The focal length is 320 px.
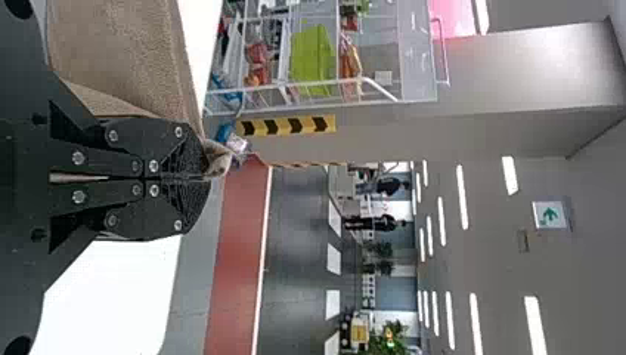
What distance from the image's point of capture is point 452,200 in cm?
738.2

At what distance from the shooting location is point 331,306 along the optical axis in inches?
265.15

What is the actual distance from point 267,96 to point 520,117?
171.9cm

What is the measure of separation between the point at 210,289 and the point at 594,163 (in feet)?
9.69

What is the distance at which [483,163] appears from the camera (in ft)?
16.52

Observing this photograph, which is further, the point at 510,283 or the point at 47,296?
the point at 510,283

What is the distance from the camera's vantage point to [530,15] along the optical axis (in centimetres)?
338.3

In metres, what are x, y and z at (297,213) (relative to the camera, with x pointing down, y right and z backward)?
(0.517, -0.281, -4.430)

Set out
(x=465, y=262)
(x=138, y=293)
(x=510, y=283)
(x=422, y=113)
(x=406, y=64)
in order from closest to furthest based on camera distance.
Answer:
(x=138, y=293) → (x=406, y=64) → (x=422, y=113) → (x=510, y=283) → (x=465, y=262)

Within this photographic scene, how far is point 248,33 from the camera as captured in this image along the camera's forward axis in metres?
2.50

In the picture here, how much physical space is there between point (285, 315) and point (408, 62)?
10.120 feet

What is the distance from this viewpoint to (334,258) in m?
7.38

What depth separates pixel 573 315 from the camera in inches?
106.89

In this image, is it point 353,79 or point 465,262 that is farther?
point 465,262

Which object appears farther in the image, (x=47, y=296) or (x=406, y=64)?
(x=406, y=64)

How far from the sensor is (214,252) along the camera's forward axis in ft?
7.25

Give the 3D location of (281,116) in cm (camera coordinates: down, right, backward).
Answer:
(-45.5, -27.8, -243.2)

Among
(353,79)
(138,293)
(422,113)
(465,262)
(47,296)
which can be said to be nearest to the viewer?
(47,296)

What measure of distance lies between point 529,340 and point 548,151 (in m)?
2.30

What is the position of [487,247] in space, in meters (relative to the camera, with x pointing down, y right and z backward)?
(1.101, 2.620, -4.910)

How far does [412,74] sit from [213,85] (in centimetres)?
116.7

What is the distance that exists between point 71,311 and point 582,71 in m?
2.81

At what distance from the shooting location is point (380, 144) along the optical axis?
8.630 feet
